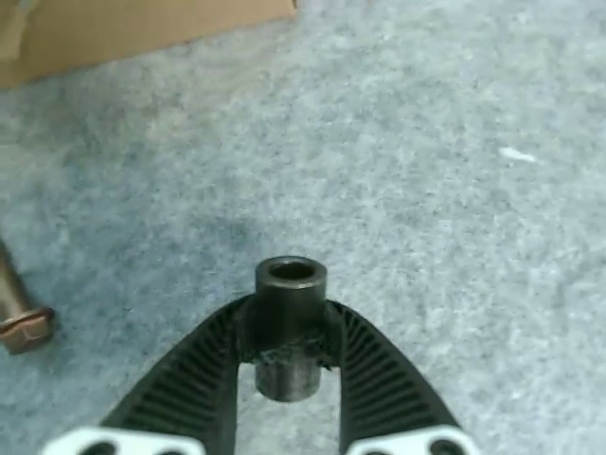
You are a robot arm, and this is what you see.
> Please verify whether the lens is less than 25cm from the spot at (524,293).
(1) No (2) Yes
2
> Please verify whether the lens is less than 9cm from the spot at (83,338).
(1) Yes (2) No
2
> Please verify whether the lens is less than 30cm from the spot at (166,17).
(1) No (2) Yes
2
